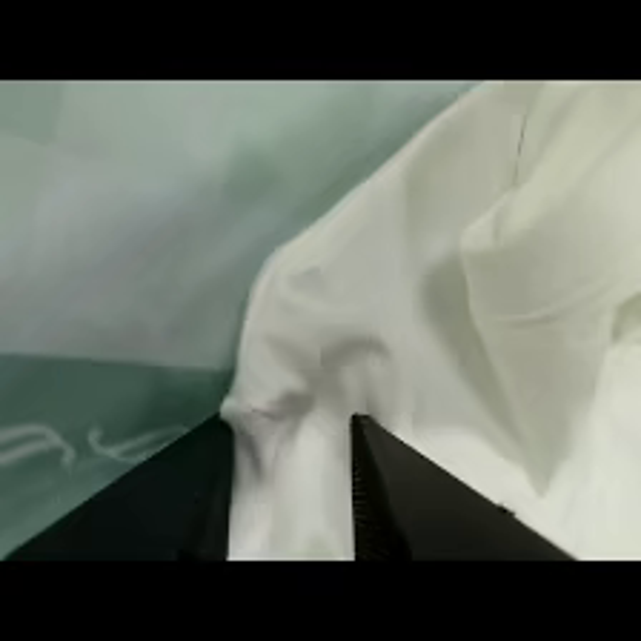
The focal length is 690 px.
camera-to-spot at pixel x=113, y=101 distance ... 124 millimetres
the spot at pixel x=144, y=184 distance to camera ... 133 millimetres
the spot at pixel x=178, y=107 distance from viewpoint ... 132 millimetres
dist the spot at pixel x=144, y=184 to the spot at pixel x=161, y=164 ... 5 millimetres
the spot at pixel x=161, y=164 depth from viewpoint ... 134 millimetres
